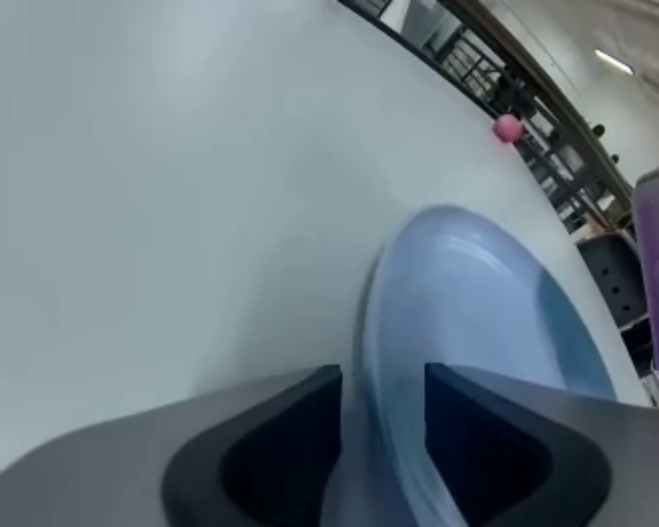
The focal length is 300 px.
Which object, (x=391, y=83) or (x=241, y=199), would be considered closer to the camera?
(x=241, y=199)

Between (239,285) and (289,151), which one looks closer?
(239,285)

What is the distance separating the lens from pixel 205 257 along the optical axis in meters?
0.126

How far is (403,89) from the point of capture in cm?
43.0

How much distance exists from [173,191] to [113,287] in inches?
2.09

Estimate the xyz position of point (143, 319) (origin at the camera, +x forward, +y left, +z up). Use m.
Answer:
(0.101, 0.065, -0.021)

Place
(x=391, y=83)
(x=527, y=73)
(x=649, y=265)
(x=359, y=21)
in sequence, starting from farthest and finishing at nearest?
1. (x=527, y=73)
2. (x=359, y=21)
3. (x=391, y=83)
4. (x=649, y=265)

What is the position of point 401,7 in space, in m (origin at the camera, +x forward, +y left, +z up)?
(3.808, -1.062, 4.208)

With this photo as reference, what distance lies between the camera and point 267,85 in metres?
0.224

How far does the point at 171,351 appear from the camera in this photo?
10.1 centimetres

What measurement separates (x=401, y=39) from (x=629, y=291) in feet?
3.229

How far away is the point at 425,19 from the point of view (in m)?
4.961

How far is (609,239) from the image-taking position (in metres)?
0.650

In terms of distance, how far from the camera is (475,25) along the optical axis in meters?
0.650

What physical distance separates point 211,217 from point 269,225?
2.9 cm

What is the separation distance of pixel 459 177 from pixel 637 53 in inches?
249.02

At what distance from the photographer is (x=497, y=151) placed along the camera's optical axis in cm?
56.4

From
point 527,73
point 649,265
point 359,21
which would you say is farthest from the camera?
point 527,73

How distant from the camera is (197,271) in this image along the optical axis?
0.121 meters

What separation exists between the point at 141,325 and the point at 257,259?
5.7 cm

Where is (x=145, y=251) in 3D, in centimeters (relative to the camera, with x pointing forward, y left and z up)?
(11.3, 7.2, 0.3)

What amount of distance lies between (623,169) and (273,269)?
582.7cm

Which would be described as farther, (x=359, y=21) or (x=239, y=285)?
(x=359, y=21)
